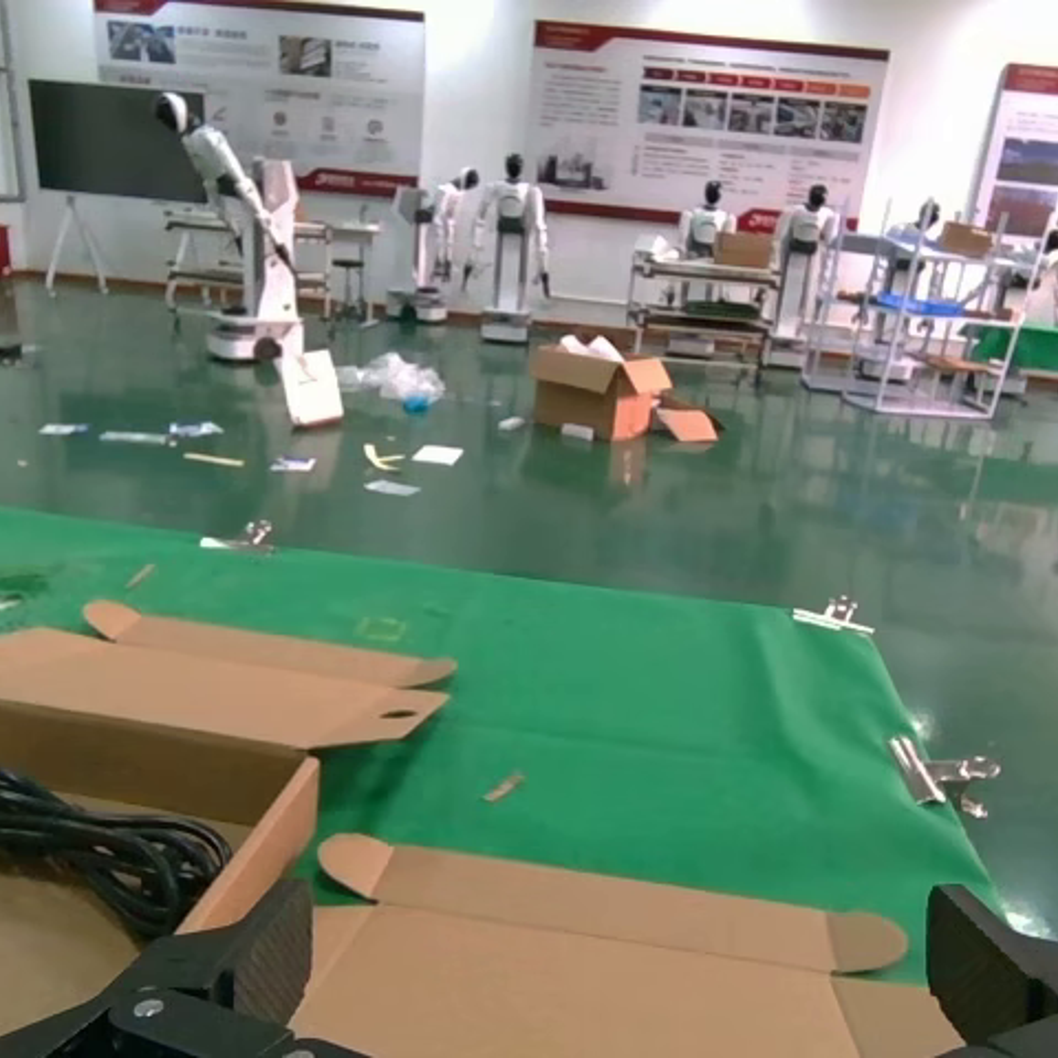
[request] Where in the image do you see any lid, and how far from the camera (in inches)?
[reply] [589, 893], 18 inches
